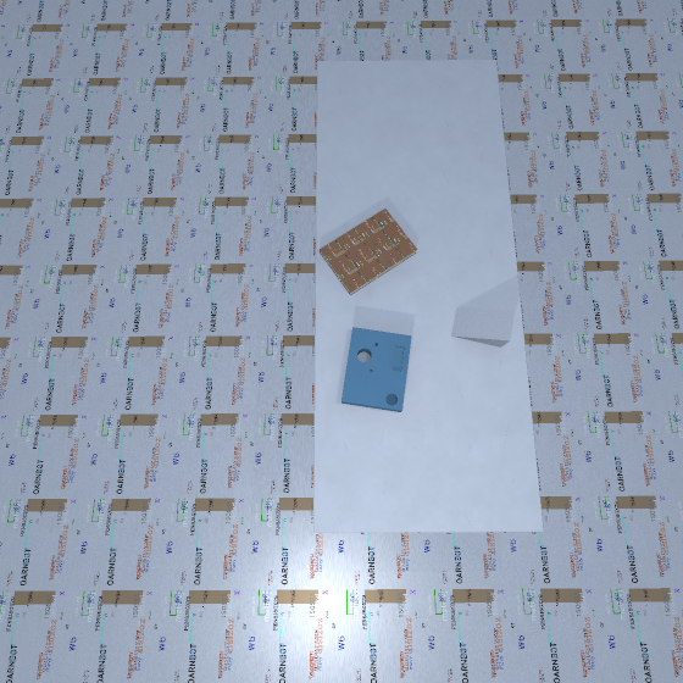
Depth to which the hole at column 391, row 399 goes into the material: 0.7 inches
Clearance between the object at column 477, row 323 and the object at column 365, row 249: 7.1 inches
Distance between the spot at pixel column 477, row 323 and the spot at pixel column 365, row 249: 13.4 inches
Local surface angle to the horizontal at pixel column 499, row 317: 28°
